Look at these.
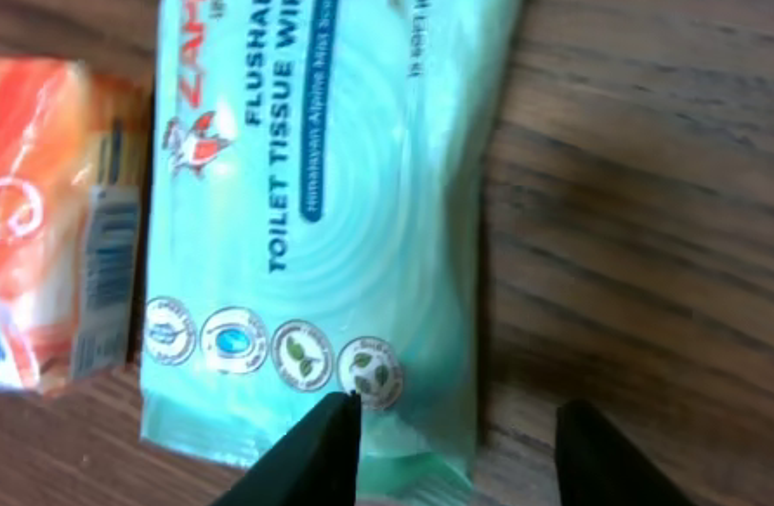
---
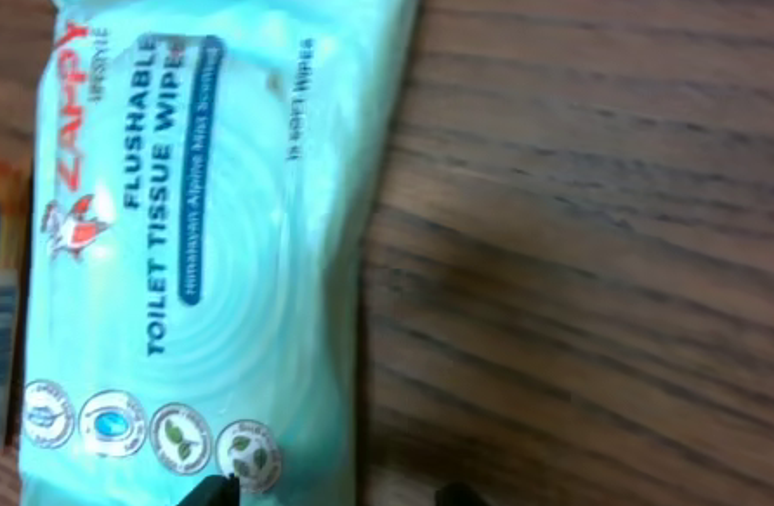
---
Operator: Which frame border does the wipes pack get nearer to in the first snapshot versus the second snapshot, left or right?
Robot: right
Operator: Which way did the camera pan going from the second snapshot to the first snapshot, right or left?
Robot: left
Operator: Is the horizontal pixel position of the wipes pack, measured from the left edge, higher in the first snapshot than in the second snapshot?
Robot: yes
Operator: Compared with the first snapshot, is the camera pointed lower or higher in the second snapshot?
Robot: higher
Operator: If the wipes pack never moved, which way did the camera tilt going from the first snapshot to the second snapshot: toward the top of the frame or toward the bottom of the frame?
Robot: toward the top of the frame
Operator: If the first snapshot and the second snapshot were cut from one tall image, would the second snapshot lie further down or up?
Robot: up
